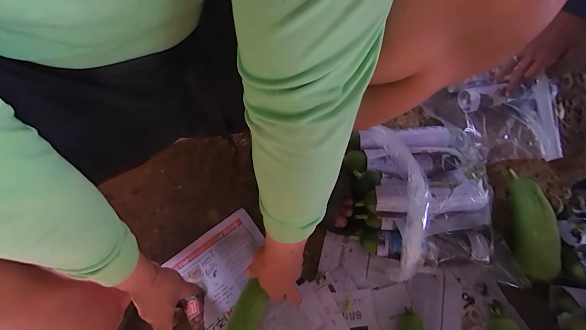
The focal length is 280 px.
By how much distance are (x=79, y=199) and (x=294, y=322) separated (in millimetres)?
409

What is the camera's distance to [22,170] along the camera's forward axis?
0.222 metres

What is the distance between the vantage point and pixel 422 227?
444 millimetres

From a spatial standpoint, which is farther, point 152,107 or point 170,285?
point 170,285

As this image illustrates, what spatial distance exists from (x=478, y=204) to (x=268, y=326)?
436 mm

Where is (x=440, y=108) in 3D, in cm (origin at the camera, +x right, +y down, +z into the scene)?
(36.1, -13.9, 68.2)

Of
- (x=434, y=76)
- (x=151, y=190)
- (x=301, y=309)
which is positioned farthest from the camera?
(x=151, y=190)

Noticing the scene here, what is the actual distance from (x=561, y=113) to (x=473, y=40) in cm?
74.8

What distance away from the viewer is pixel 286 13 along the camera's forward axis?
148mm

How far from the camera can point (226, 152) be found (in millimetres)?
643

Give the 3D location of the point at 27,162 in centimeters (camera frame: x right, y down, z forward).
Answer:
(-21.4, -0.2, 22.5)

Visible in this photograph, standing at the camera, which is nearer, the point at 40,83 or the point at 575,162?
the point at 40,83

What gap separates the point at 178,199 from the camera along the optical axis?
0.607m

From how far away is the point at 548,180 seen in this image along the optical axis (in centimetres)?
62.8

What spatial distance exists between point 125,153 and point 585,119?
1028 mm

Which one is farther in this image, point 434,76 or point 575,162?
point 575,162

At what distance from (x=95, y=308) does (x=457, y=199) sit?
2.005 ft

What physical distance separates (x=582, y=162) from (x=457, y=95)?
0.308 metres

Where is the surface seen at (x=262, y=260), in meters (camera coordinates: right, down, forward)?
(-0.043, 0.136, 0.395)

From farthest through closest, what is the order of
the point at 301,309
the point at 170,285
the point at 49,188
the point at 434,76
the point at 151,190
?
the point at 151,190 > the point at 301,309 > the point at 170,285 > the point at 49,188 > the point at 434,76

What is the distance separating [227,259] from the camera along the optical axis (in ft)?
1.822

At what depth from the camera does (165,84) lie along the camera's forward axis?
1.044 feet

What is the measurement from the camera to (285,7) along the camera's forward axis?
146mm
